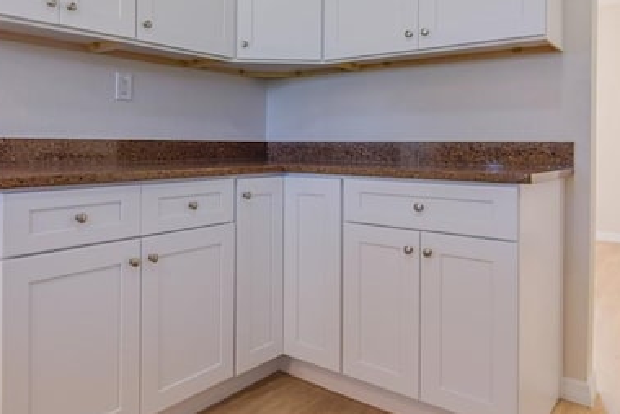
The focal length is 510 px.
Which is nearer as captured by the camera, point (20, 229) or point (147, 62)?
point (20, 229)

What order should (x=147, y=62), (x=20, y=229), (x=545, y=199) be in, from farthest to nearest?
1. (x=147, y=62)
2. (x=545, y=199)
3. (x=20, y=229)

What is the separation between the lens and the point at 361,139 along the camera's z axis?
2411 millimetres

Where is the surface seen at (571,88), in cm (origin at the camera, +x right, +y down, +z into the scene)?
(94, -43, 194)

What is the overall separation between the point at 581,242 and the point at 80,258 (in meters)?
1.72

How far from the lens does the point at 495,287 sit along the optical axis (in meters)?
1.58

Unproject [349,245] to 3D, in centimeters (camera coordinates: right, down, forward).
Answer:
(13, 13, 185)

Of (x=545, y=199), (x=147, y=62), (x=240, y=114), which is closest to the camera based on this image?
(x=545, y=199)

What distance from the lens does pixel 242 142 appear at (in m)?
2.56

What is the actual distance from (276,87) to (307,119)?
0.86 feet

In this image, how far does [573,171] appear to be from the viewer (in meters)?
1.97

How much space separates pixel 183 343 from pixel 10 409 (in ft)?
1.77

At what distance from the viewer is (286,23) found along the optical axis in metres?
2.13

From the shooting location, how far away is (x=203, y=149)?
7.71 feet

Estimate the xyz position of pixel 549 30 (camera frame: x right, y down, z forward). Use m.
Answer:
(0.79, -0.59, 1.76)

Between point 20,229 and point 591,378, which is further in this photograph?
point 591,378

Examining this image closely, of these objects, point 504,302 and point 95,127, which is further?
point 95,127

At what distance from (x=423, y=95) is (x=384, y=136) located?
9.6 inches

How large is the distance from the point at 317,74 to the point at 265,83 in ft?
1.04

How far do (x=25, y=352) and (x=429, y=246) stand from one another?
1.19 meters

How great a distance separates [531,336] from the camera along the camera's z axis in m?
1.68

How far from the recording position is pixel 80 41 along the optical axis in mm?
1736

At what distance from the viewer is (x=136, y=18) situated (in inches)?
67.3
